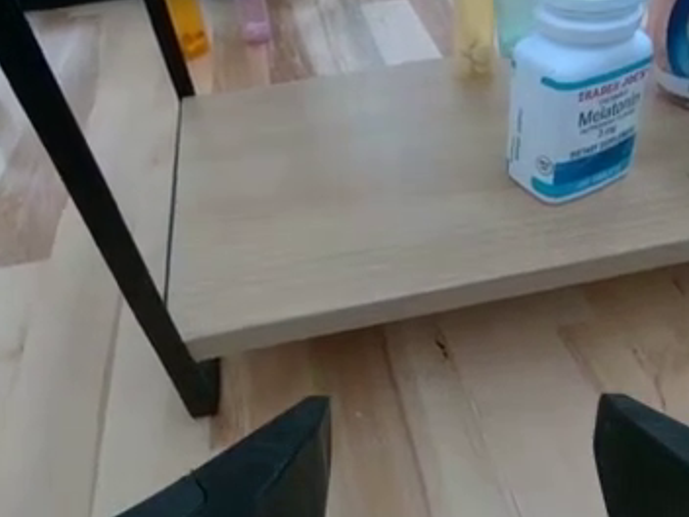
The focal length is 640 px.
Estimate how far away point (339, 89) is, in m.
0.363
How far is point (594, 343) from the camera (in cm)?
27.9
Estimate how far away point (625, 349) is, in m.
0.275
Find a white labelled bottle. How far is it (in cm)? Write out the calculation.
Pixel: (580, 79)
Endpoints: (512, 75), (645, 86)
Span in pixels = sqrt((645 - 512)^2 + (86 - 75)^2) = 133 px
Real span: about 5.3 cm
Depth = focal length * real span / span in pixels = 640 * 5.3 / 133 = 25.5 cm
